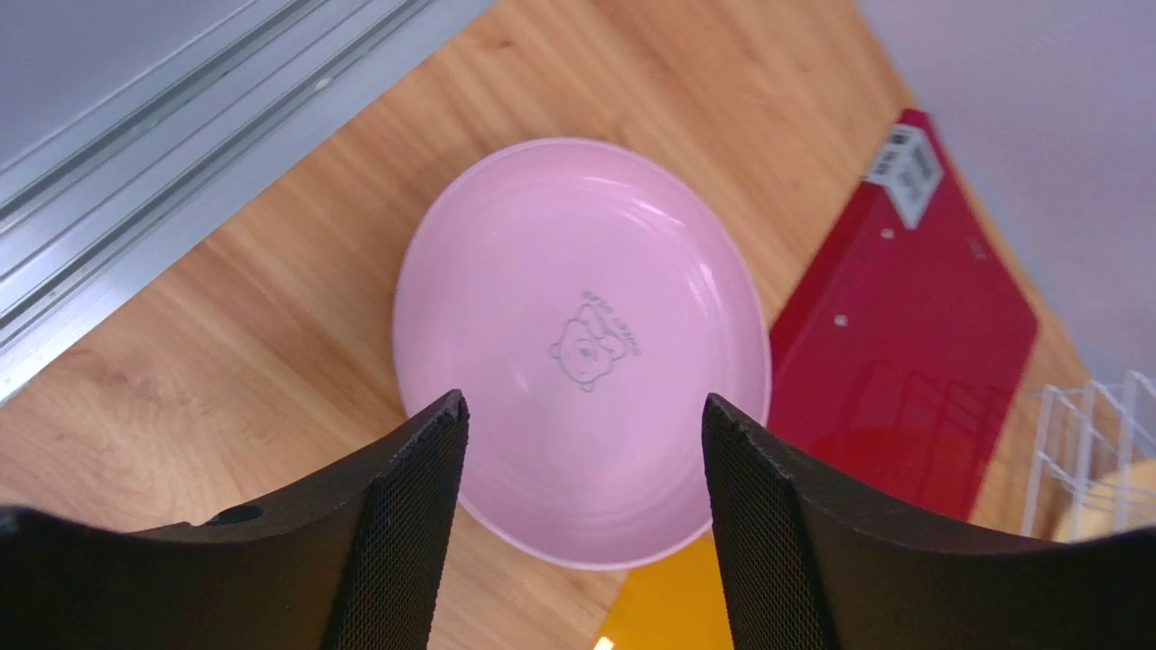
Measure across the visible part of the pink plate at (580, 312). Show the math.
Physical size ~ 20.8 cm
Opposite edges: (473, 165), (695, 537)
Size in the image = sqrt((695 - 473)**2 + (537 - 165)**2) = 433 px
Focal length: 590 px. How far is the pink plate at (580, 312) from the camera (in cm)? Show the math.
Depth = focal length * physical size / size in the image = 590 * 20.8 / 433 = 28.3 cm
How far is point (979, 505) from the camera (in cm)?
45.7
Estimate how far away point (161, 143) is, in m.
0.241
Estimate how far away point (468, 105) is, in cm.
28.4
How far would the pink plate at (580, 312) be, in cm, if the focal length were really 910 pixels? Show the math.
Depth = focal length * physical size / size in the image = 910 * 20.8 / 433 = 43.7 cm
